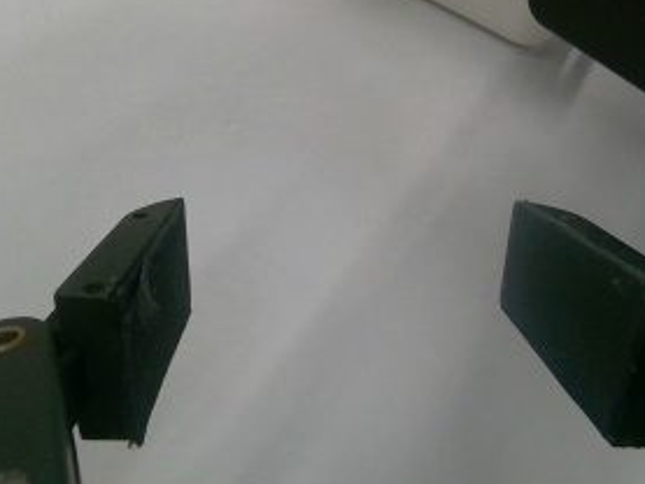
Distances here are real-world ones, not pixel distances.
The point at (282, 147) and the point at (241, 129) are 0.9 in apart.
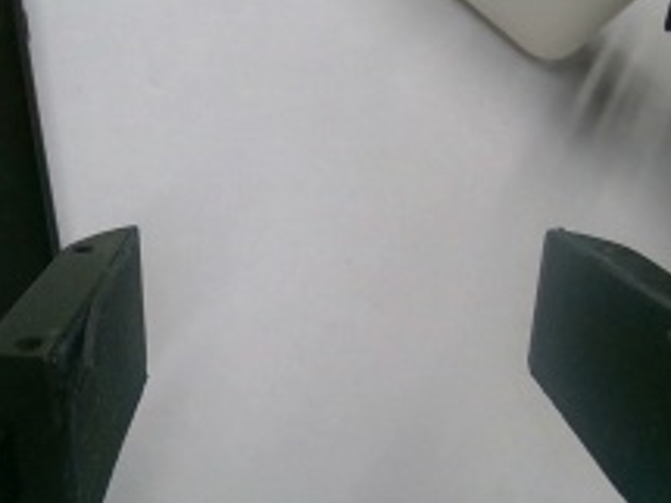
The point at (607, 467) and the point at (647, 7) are 16.2 in apart.
